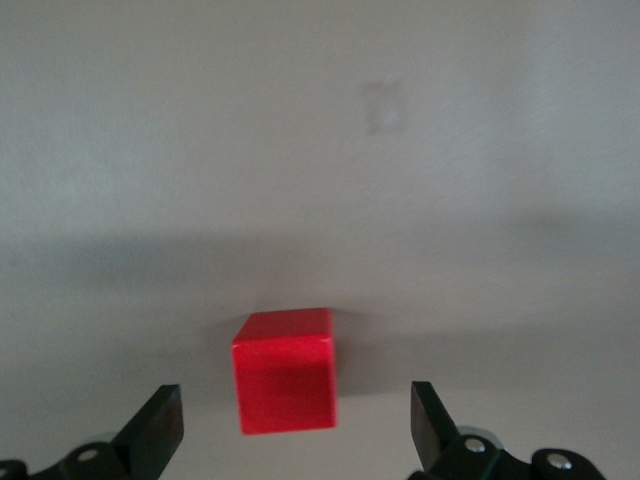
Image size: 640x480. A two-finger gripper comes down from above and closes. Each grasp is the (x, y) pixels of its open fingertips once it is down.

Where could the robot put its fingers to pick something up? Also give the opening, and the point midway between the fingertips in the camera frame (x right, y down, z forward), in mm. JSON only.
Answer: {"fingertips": [[228, 365], [353, 355]], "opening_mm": 70, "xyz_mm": [-18, 65, 216]}

